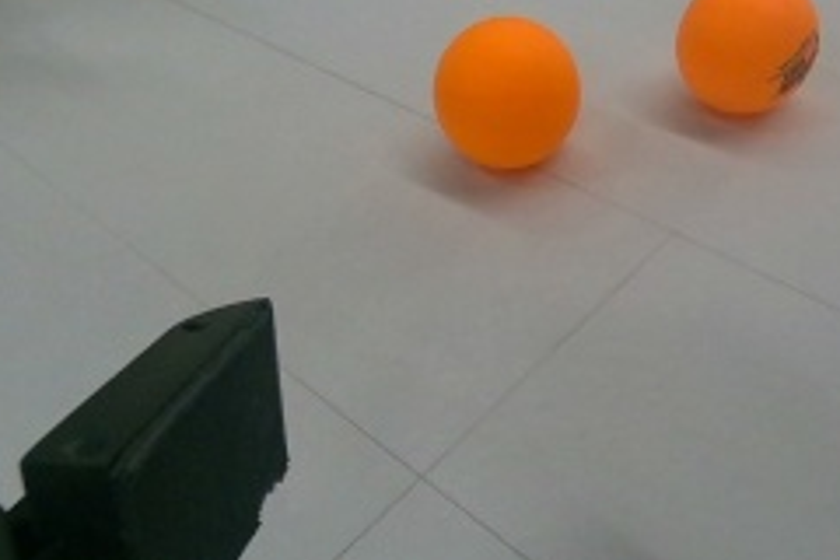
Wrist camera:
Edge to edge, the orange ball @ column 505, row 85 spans 3.7 centimetres.
